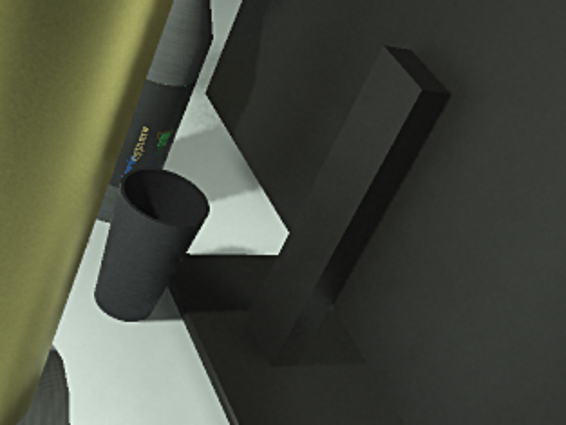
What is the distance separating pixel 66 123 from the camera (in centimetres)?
33.3

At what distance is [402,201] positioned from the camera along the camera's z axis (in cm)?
67.8

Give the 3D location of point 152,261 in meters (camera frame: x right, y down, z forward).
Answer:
(-0.098, 0.037, 0.714)

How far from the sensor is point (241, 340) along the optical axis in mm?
778

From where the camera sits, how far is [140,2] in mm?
315

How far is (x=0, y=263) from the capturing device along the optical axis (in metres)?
0.366

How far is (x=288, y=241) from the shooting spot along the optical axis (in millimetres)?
753

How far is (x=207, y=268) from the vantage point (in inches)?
32.90

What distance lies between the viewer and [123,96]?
1.118 feet

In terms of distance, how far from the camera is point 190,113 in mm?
1061
